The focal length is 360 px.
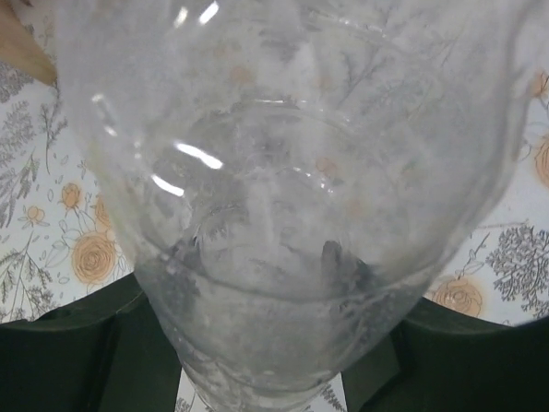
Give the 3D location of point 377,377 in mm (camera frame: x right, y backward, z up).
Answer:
(24, -83, -39)

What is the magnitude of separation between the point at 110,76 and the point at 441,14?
0.794 ft

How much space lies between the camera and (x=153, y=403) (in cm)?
9.3

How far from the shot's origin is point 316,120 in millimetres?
249

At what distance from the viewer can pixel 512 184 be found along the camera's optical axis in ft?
0.721

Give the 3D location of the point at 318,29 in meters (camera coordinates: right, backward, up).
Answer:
(0.032, -0.259, 0.126)

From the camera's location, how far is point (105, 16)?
0.280 m

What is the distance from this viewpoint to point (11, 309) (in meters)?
0.282

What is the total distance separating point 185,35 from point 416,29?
0.543 feet

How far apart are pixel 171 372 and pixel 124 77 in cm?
23.4

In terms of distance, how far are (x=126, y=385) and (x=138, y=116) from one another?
9.00 inches

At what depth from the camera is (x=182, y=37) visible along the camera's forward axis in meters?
0.270

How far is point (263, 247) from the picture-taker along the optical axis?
24.4 centimetres

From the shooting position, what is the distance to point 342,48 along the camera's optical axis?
0.833 feet

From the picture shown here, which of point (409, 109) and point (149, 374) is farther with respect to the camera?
point (409, 109)

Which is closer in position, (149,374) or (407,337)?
(407,337)

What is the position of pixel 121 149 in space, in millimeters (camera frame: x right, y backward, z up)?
(-116, -269, 42)

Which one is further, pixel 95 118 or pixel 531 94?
pixel 95 118

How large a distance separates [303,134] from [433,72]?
9.4 centimetres

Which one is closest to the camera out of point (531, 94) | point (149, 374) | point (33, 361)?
point (33, 361)

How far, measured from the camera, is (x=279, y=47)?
0.262m

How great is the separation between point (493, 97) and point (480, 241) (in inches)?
3.61

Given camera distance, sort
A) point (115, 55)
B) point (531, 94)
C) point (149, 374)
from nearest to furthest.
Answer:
1. point (149, 374)
2. point (531, 94)
3. point (115, 55)
